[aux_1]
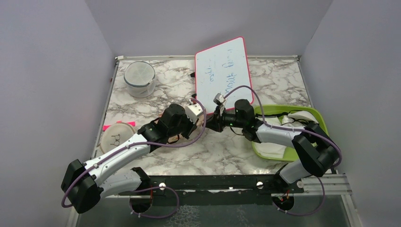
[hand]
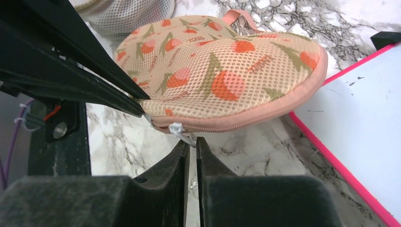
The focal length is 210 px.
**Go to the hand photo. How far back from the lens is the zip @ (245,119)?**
About 12.2 centimeters.

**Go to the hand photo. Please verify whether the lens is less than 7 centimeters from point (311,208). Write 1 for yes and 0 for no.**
1

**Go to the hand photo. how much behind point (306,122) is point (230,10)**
About 14.5 centimeters.

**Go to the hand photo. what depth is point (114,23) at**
About 34.3 centimeters.

